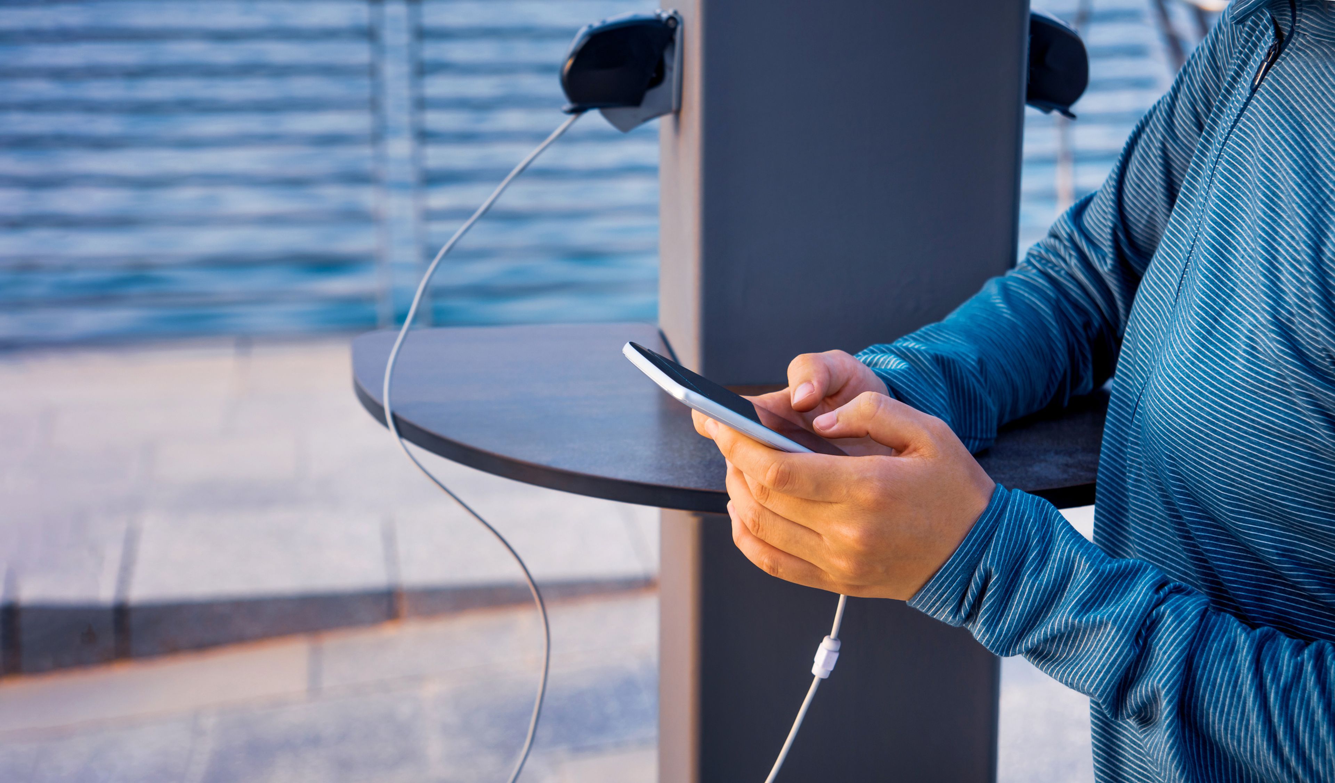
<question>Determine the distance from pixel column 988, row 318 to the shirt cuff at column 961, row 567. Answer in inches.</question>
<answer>11.7 inches</answer>
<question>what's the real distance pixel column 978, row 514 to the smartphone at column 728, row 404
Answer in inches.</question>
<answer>5.9 inches</answer>
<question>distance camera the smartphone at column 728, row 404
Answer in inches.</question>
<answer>31.6 inches</answer>
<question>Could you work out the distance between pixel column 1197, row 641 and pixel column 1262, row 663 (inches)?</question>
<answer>1.4 inches</answer>
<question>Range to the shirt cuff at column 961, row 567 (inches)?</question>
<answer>30.6 inches</answer>
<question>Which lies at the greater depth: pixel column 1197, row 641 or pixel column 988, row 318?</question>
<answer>Pixel column 988, row 318</answer>
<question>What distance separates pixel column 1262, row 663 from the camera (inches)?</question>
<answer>30.0 inches</answer>
